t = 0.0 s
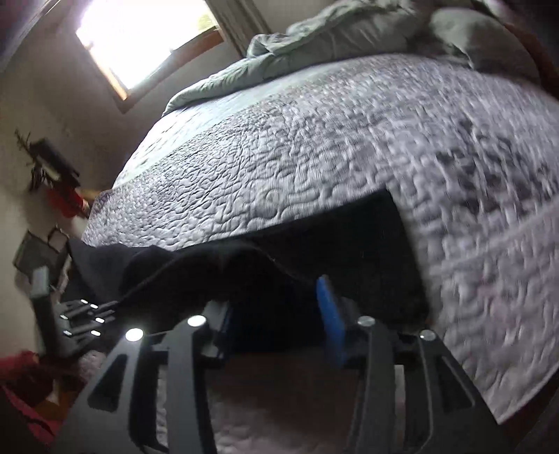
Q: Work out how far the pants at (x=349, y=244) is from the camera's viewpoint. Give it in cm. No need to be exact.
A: 16 centimeters
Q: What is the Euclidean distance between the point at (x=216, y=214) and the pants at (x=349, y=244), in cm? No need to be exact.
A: 16 centimeters
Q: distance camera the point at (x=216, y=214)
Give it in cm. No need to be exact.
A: 25 centimeters
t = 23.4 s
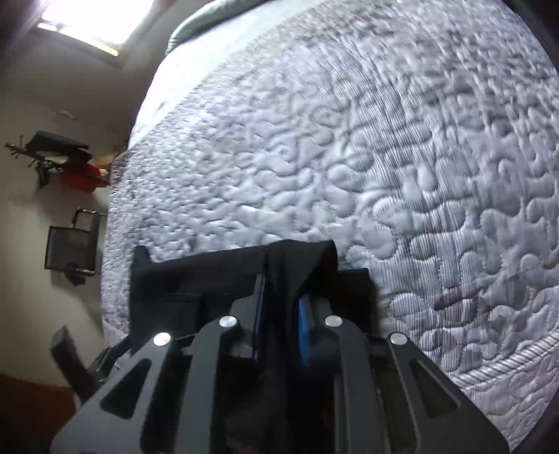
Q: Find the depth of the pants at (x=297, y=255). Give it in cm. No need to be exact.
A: 13 centimeters
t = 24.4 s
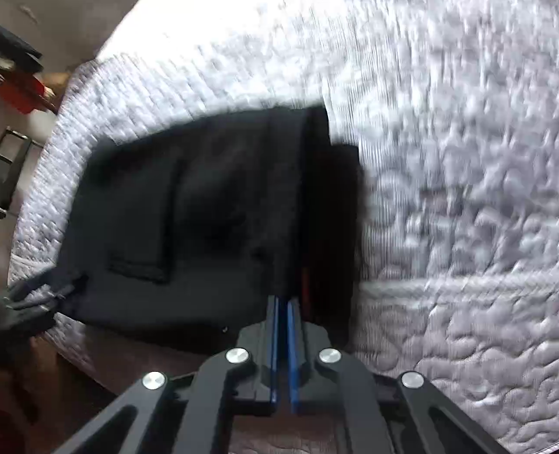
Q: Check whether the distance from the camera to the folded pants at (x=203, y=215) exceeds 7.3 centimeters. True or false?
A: true
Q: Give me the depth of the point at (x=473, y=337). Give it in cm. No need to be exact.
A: 13 centimeters
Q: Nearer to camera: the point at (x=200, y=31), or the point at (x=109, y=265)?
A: the point at (x=109, y=265)
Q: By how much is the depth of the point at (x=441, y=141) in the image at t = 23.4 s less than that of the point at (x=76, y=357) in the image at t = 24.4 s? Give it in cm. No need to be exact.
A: 14 centimeters
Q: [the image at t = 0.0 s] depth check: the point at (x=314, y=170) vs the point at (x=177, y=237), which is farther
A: the point at (x=177, y=237)
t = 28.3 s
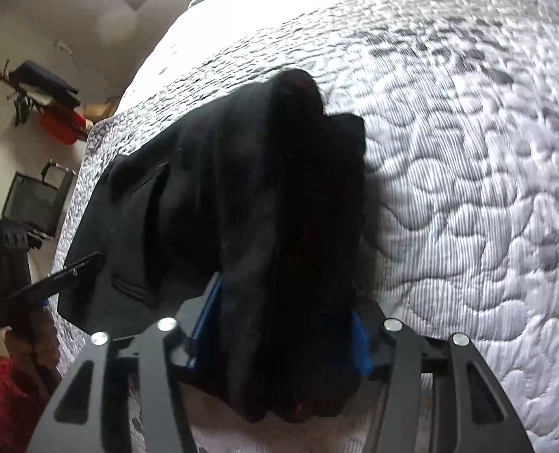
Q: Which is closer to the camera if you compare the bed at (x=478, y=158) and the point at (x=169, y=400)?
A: the point at (x=169, y=400)
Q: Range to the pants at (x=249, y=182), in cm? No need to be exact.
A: 8 centimeters
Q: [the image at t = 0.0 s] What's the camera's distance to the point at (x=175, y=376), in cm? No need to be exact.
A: 5 centimeters
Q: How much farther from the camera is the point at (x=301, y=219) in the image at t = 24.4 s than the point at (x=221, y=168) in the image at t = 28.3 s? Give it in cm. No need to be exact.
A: 6 centimeters
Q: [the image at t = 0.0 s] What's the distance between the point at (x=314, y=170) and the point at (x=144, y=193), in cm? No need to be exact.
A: 45 centimeters
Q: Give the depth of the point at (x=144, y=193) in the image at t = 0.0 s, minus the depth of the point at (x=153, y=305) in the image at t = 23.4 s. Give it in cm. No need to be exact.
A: 25 centimeters
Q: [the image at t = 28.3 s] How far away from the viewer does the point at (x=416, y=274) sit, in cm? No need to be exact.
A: 10 centimeters
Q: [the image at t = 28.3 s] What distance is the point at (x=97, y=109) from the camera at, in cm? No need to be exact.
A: 162 centimeters
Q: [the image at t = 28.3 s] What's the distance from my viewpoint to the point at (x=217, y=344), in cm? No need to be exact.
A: 9 centimeters
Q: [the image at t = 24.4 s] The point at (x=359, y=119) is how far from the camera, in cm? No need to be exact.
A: 21 centimeters
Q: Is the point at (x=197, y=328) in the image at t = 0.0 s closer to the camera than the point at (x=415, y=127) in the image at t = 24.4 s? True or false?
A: true
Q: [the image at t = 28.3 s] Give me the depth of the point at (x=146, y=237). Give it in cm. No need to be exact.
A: 14 centimeters
